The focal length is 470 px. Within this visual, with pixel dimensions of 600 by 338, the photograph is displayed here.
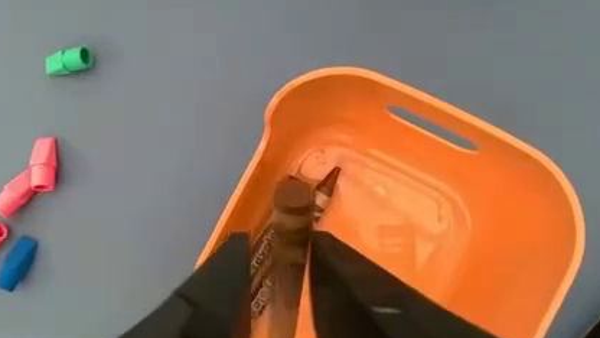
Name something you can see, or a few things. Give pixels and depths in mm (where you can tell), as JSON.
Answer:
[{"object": "bin", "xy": [499, 207], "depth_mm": 179}, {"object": "brown paper-wrapped crayon", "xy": [286, 228]}]

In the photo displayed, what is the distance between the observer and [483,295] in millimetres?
176

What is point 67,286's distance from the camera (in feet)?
0.661

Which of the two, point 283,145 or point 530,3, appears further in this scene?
point 530,3

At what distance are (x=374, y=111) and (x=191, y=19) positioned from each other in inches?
3.77

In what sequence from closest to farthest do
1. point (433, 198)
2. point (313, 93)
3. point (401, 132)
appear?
point (313, 93), point (401, 132), point (433, 198)

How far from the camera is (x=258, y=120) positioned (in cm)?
20.6

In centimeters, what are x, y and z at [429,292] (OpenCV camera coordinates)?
(5.1, 5.0, 19.7)

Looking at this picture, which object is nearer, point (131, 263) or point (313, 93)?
point (313, 93)

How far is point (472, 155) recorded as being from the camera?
0.549 ft

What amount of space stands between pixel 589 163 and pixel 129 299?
20.2 centimetres

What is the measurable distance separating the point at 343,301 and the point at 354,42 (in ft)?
0.499

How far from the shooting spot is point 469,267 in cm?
19.1

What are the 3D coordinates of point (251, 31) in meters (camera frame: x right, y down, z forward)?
(-0.022, -0.061, 0.208)

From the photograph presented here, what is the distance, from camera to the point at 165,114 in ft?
0.674

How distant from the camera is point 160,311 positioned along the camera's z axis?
66 mm

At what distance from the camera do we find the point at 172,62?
0.678ft

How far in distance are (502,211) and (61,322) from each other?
19.0cm
